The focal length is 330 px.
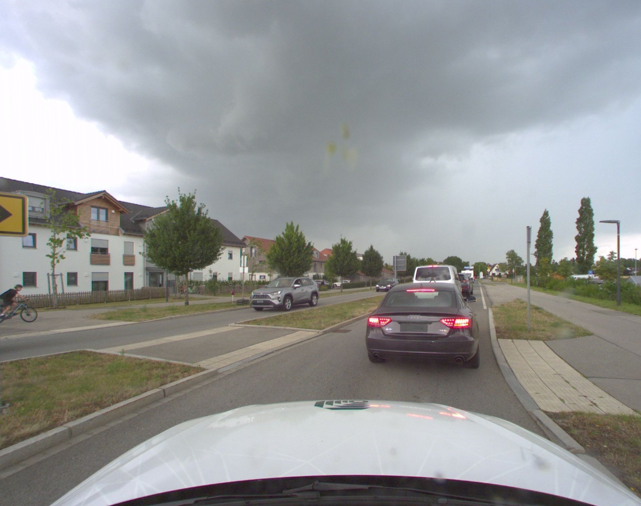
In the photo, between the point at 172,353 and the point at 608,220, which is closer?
the point at 172,353

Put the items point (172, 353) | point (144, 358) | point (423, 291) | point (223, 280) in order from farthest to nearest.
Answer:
1. point (223, 280)
2. point (172, 353)
3. point (144, 358)
4. point (423, 291)

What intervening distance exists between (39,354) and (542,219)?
8141cm

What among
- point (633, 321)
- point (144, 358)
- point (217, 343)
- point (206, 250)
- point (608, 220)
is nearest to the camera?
point (144, 358)

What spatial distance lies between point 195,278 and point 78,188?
1463 inches

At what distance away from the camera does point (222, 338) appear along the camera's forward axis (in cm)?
830

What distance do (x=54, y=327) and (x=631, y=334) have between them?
17.5m

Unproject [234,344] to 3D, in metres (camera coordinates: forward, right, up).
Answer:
(7.55, -1.98, -2.10)

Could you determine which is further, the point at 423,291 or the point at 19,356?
the point at 19,356

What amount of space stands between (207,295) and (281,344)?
2808cm

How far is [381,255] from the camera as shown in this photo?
5203 cm

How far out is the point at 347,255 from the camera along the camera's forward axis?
4146 cm

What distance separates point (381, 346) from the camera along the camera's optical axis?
493 cm

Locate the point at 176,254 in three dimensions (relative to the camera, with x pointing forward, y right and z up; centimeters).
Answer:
(1868, -796, -12)

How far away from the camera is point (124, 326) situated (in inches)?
466

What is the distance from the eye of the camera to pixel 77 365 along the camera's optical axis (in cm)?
584

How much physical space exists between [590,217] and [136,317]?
262ft

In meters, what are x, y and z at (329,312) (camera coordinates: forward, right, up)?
(13.26, 0.38, -2.42)

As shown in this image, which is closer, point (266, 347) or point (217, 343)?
point (266, 347)

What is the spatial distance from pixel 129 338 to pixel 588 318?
14069mm

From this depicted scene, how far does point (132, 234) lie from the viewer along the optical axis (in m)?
31.9

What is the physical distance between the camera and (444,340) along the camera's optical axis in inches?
177

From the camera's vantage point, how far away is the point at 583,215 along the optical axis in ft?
212
